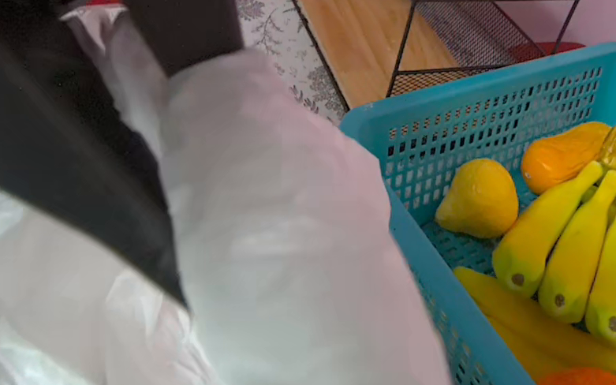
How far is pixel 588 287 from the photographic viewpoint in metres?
0.34

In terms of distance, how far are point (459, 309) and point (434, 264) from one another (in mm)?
25

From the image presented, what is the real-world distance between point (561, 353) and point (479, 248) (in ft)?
0.33

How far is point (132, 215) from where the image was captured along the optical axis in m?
0.09

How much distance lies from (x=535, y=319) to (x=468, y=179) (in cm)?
10.2

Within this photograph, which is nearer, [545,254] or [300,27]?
[545,254]

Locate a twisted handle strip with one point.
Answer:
[296,270]

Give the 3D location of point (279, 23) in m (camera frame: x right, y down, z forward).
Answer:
(-0.033, -0.189, 0.607)

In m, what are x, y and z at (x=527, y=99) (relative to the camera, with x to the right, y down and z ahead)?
(0.192, -0.076, 0.444)

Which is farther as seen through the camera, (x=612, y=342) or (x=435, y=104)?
(x=435, y=104)

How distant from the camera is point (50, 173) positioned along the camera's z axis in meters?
0.08

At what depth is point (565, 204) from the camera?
42.7 centimetres

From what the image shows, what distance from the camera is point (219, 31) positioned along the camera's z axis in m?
0.08

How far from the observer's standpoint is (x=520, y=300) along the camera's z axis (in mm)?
361

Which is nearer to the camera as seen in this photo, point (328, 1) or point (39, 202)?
point (39, 202)

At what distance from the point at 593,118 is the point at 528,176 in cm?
11.7

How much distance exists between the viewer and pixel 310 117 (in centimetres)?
7.5

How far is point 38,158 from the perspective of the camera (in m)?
0.08
